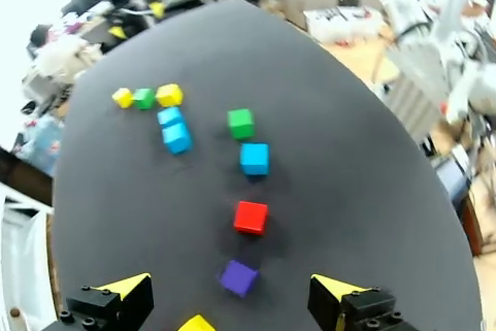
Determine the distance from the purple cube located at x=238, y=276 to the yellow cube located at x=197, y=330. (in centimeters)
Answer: ~7.8 centimetres
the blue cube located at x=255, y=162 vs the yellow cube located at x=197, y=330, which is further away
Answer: the blue cube
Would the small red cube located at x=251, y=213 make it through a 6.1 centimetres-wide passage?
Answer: yes
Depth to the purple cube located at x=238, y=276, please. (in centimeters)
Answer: ~21.7 centimetres
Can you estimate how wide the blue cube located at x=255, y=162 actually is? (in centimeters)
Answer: ~3.4 centimetres
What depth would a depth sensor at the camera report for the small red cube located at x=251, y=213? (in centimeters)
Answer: ~23.9 centimetres
